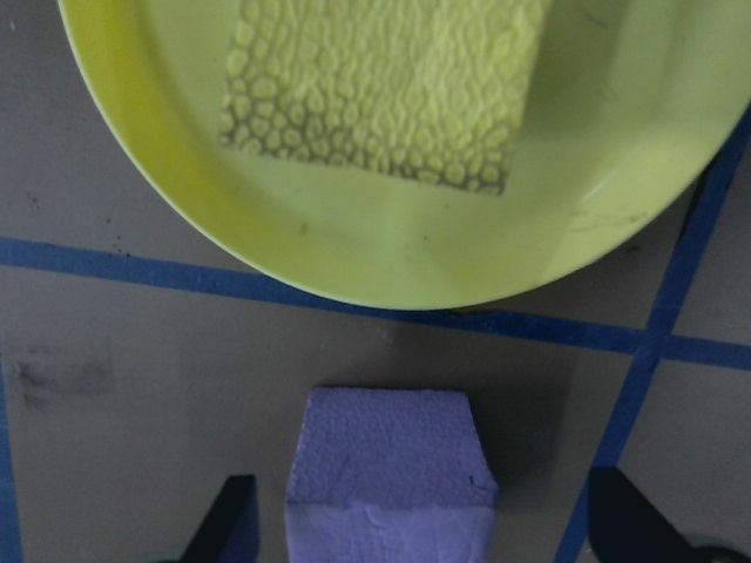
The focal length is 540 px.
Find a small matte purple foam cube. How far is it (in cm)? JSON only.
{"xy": [392, 475], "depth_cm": 15.9}
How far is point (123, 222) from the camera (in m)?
0.18
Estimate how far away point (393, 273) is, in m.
0.17
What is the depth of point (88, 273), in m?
0.18
